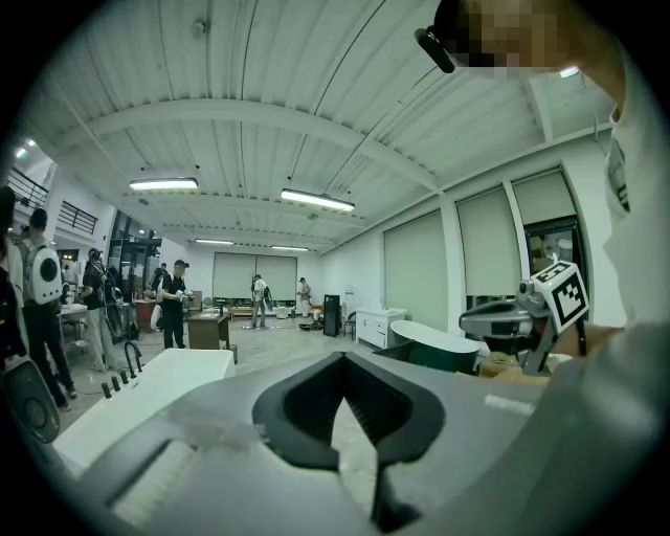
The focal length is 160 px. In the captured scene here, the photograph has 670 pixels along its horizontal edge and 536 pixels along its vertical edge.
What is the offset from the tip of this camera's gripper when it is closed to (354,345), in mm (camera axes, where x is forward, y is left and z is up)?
(2940, -346, -1510)

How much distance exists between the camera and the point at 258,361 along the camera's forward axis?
2.21m

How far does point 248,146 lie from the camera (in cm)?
143.1

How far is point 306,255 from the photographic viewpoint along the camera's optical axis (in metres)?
5.76

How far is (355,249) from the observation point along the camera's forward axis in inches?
173.13

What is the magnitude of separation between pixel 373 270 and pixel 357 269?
2.200ft

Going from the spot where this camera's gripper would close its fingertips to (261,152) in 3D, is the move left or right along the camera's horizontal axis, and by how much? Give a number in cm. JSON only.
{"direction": "left", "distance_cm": 94.7}

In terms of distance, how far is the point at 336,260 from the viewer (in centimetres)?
541.3

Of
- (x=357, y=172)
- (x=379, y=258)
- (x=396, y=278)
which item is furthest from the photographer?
(x=379, y=258)

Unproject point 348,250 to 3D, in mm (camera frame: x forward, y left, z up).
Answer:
(4759, -333, 601)

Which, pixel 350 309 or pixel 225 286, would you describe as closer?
pixel 350 309

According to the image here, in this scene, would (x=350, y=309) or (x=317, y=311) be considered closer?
(x=350, y=309)

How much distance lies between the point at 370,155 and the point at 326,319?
346.6 centimetres

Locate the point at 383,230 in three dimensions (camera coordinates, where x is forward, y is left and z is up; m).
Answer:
(3.389, -1.041, 0.888)

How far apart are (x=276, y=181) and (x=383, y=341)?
3150mm

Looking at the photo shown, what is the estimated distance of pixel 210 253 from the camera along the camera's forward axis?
15.678 feet

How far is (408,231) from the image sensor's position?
285.6cm

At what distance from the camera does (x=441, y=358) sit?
145.4 centimetres

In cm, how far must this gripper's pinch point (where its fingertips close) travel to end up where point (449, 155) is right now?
252.3

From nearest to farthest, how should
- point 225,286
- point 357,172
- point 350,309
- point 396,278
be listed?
point 357,172 → point 396,278 → point 350,309 → point 225,286

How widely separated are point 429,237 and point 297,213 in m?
2.46

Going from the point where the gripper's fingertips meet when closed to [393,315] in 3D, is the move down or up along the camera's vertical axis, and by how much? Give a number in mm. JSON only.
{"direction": "down", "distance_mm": 709}

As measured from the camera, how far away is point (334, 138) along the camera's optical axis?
128.8 cm

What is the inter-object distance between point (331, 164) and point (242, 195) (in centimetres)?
173.2

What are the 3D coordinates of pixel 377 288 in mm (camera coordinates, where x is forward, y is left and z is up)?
(3471, -907, -409)

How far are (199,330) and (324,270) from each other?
4.56 m
